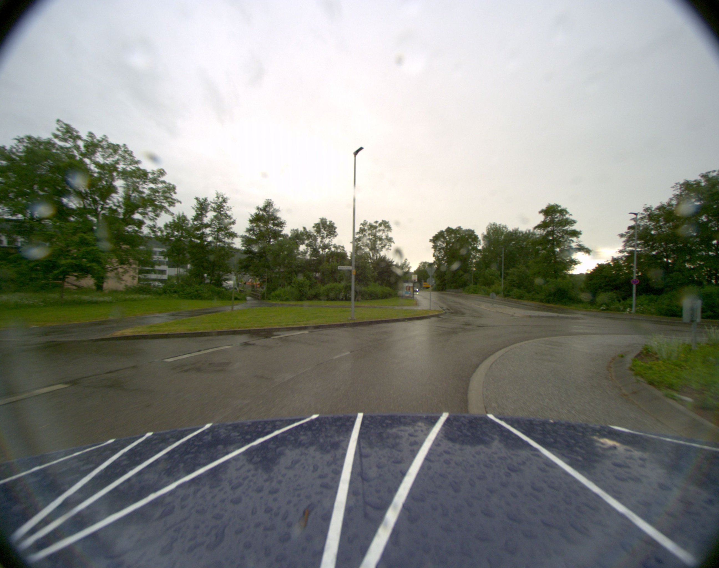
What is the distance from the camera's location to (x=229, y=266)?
1288 inches

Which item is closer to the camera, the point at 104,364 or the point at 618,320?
the point at 104,364

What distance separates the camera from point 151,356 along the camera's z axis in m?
6.40

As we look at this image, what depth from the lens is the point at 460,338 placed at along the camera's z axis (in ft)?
30.4

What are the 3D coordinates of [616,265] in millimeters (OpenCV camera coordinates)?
(25679, -2193, 25352)

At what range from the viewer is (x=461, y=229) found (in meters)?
70.3

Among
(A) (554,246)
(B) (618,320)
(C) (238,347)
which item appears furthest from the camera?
(A) (554,246)

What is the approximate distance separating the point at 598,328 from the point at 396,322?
1047 cm

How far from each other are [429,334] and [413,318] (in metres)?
4.46

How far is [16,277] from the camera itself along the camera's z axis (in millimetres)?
17554

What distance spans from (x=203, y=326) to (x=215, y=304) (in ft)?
45.6

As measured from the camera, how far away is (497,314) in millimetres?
19961

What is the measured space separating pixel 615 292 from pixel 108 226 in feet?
168

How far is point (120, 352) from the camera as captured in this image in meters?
6.99

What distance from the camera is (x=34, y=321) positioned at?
1117 cm

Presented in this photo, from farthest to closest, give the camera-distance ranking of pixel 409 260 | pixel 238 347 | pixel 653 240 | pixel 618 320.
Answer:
1. pixel 409 260
2. pixel 653 240
3. pixel 618 320
4. pixel 238 347

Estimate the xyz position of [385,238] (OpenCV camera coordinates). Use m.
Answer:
(5.43, -10.38, 54.89)

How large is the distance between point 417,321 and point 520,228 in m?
61.6

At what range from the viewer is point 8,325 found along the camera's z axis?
10355mm

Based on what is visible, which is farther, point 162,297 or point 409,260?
point 409,260

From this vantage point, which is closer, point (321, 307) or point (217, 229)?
point (321, 307)

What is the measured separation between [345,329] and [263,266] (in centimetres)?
3189

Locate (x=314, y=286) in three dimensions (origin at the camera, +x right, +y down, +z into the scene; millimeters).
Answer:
(-6959, -85, 38335)
